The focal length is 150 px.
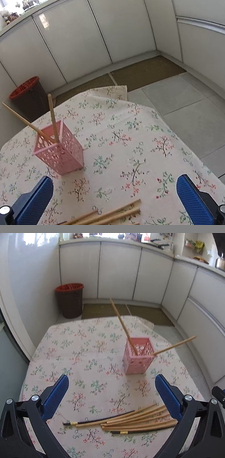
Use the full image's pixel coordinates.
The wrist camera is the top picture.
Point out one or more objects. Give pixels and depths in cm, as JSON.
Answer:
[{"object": "pink perforated holder", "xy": [59, 148], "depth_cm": 28.2}]

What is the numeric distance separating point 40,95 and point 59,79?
26.6 centimetres

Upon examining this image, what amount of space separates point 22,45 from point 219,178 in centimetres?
140.5

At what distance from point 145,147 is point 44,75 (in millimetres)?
1097

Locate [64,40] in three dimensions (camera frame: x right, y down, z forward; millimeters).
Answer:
(-357, -549, 1024)

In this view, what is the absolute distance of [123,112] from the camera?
439 mm

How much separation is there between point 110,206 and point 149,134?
180mm

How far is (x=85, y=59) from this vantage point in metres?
1.16

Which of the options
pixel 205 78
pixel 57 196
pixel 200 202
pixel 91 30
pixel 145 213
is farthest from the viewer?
pixel 91 30

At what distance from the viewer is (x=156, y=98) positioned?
0.86m

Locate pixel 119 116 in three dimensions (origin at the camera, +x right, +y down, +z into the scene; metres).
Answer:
(0.018, 0.010, 0.431)

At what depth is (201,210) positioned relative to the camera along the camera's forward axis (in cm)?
6.3

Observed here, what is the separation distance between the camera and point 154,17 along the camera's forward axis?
37.61 inches

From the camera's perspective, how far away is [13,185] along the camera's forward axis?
35.7 cm

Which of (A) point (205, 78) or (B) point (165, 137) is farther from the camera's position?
(A) point (205, 78)

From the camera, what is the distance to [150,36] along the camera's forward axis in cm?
114.0

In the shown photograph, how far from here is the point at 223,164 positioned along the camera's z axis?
0.45 meters

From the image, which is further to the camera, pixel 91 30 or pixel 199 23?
pixel 91 30
